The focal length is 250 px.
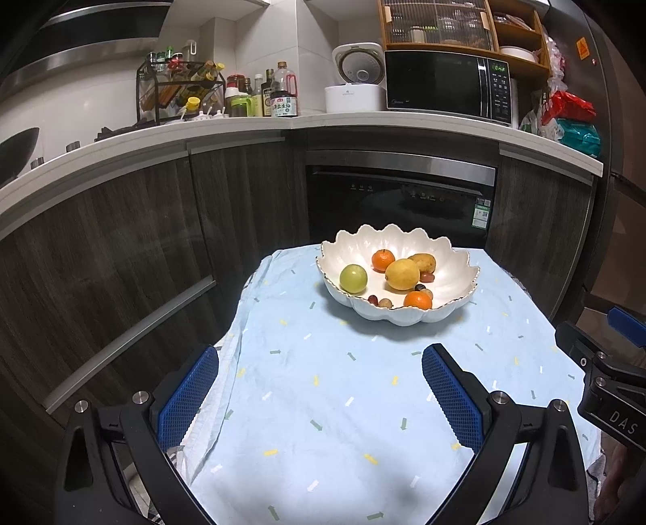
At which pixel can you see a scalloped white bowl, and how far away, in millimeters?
(452, 279), 418 millimeters

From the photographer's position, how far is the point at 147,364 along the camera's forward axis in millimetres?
464

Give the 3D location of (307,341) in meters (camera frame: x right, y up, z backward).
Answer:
(-0.018, -0.094, -0.341)

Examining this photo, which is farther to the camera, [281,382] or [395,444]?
[281,382]

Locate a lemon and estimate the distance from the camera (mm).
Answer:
(402,275), 397 mm

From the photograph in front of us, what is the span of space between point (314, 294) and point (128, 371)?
1.558ft

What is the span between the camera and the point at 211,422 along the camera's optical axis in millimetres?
219

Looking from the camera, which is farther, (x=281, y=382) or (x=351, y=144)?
(x=351, y=144)

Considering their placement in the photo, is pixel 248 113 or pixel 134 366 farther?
pixel 248 113

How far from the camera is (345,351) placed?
32.3 cm

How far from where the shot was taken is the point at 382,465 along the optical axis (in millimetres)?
181

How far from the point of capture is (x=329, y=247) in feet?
1.52

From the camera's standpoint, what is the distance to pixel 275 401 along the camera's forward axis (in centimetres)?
25.4

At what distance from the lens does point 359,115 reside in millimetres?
573

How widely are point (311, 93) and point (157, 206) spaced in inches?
31.21

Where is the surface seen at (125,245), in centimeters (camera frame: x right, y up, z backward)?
(-38.9, 5.7, -38.1)

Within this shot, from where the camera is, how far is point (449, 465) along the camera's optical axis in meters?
0.17

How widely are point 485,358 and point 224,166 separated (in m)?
0.67

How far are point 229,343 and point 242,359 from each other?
0.130 ft
